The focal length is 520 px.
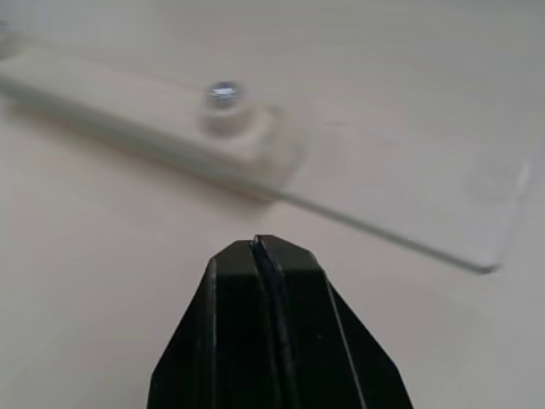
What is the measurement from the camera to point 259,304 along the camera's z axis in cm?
6.9

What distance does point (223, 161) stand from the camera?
144mm

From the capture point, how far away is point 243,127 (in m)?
0.145

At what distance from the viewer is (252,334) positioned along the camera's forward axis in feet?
0.214

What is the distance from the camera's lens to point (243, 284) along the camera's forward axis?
0.237ft

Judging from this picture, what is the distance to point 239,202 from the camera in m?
0.144

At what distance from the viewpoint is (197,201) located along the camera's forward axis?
14.9 cm

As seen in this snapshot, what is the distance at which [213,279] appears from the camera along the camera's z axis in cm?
7.4

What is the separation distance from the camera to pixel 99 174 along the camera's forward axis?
0.555ft
